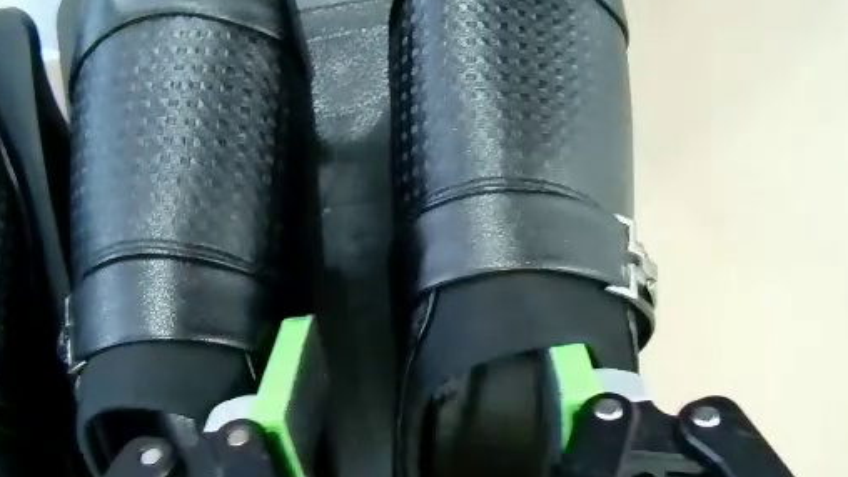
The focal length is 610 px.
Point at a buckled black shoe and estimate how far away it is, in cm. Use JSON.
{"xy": [511, 127], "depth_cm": 14.7}
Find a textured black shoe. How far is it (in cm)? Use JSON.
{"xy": [189, 85], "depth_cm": 15.5}
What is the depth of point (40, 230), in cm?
20.8
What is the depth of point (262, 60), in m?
0.167
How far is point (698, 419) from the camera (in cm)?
9.1
